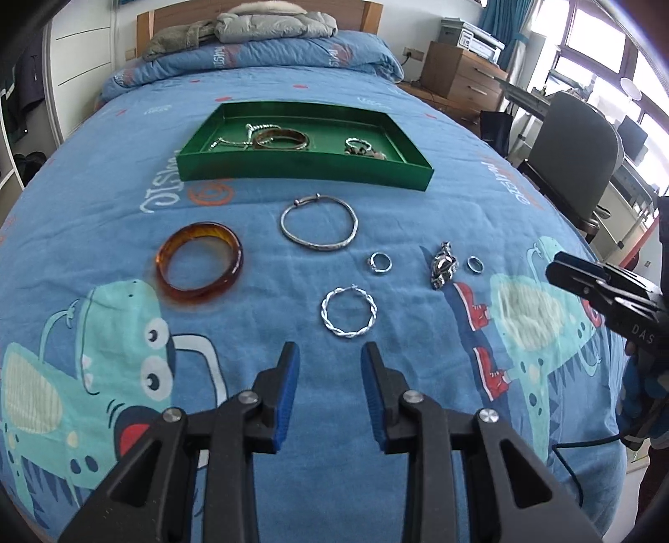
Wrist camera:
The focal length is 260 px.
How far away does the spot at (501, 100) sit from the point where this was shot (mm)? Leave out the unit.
1271
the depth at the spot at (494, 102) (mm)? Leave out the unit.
1293
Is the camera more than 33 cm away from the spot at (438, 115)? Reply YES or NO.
YES
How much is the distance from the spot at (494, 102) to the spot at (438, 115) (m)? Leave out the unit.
1.376
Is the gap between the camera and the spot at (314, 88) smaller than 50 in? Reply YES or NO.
YES
